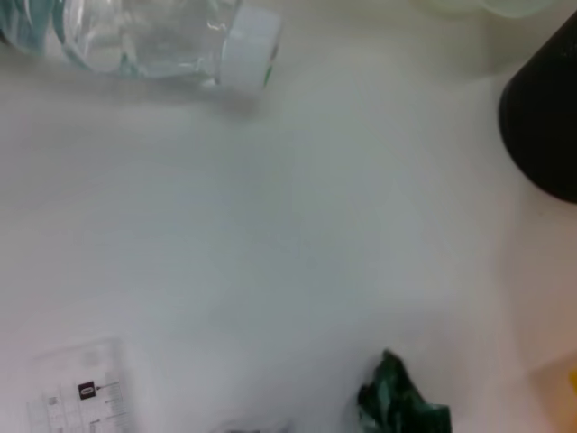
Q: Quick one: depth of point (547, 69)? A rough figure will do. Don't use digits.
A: Twenty-three centimetres.
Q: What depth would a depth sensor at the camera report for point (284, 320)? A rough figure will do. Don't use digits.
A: Twenty-one centimetres.
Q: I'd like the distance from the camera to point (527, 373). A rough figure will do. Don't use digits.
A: Twenty-two centimetres.
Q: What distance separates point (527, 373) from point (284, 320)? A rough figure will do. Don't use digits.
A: Ten centimetres.
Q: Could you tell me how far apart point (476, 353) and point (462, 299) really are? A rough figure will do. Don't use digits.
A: Two centimetres.
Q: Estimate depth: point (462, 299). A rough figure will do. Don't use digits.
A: Twenty-three centimetres.
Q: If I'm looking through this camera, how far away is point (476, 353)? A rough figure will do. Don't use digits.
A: Twenty-two centimetres.
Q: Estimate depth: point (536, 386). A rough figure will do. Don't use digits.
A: Twenty-two centimetres.
